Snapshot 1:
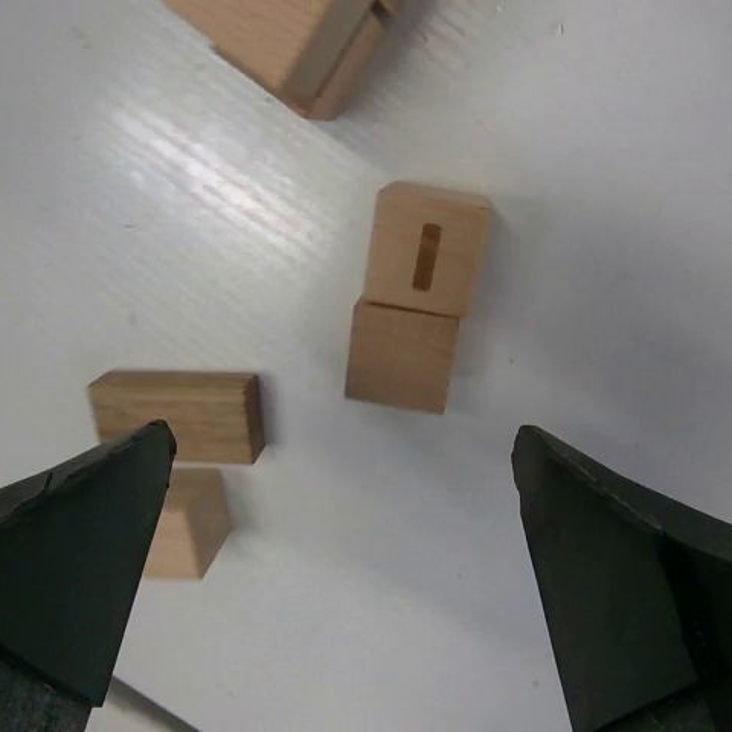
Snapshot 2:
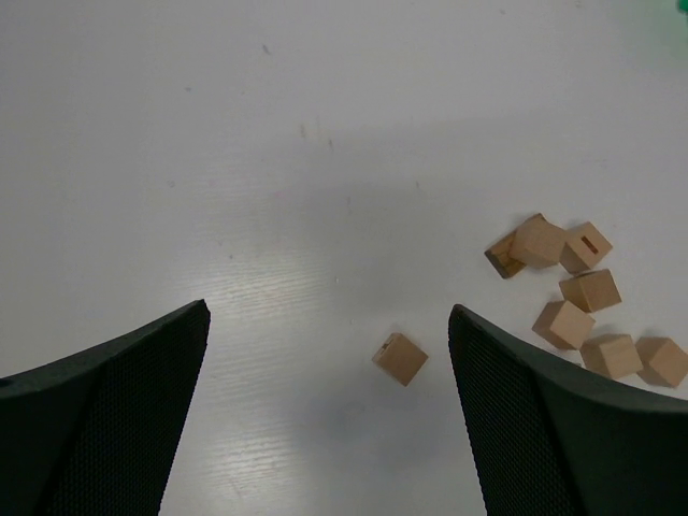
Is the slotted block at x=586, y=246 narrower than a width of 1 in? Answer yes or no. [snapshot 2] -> no
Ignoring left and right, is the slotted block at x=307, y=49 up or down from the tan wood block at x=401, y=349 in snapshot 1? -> up
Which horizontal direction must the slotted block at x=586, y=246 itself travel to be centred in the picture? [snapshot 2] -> left
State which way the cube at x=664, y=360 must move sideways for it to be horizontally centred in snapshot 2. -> left
